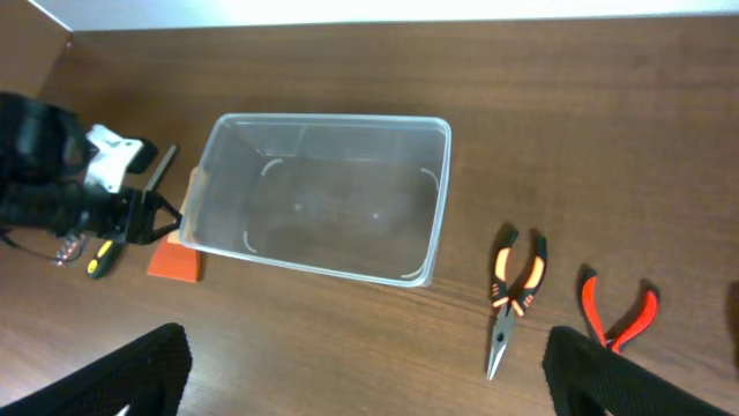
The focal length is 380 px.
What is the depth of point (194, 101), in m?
0.687
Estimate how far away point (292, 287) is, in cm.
50.7
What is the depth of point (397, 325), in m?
0.451
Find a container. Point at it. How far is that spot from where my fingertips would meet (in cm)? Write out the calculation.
Where the fingertips would meet: at (365, 344), depth: about 9.5 cm
Container: at (316, 200), depth: about 54.0 cm
Ahead = object depth - fingertip depth = 54.0 - 9.5 = 44.5 cm
Right of the fingertips: about -7.0 cm
Down from the fingertips: about -4.4 cm
Total distance = sqrt(ahead^2 + right^2 + down^2) = sqrt(44.5^2 + (-7.0)^2 + (-4.4)^2) = 45.3 cm
